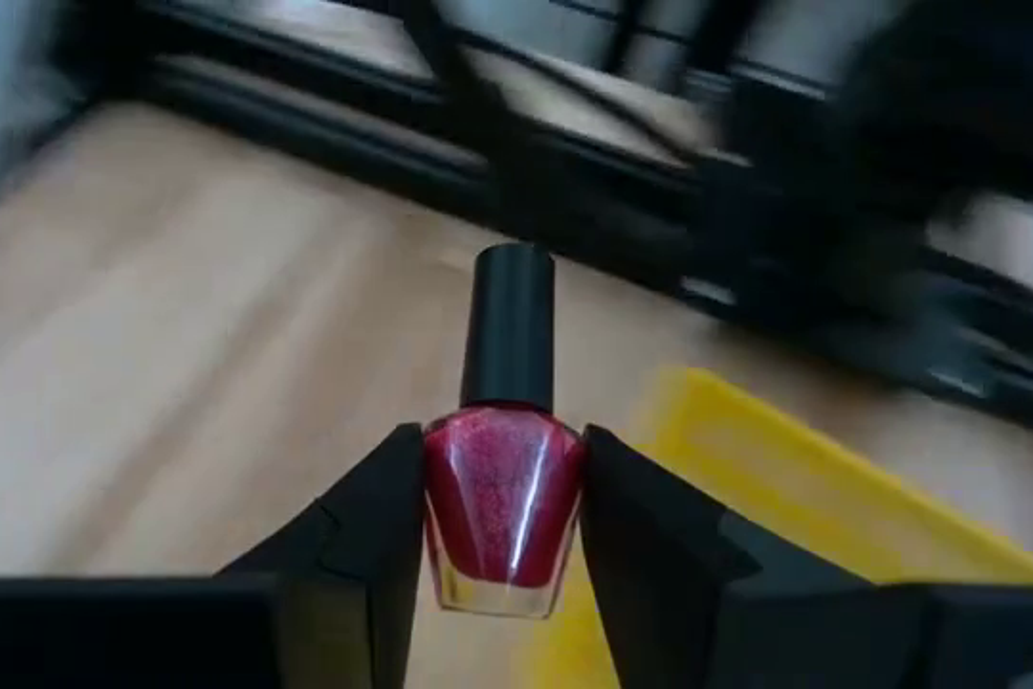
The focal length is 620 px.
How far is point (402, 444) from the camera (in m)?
0.095
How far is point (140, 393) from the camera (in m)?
0.230
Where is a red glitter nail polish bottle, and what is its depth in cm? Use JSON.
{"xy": [498, 487], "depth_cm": 9.0}
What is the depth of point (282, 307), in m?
0.262
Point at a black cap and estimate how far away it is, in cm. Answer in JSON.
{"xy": [513, 328], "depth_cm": 10.6}
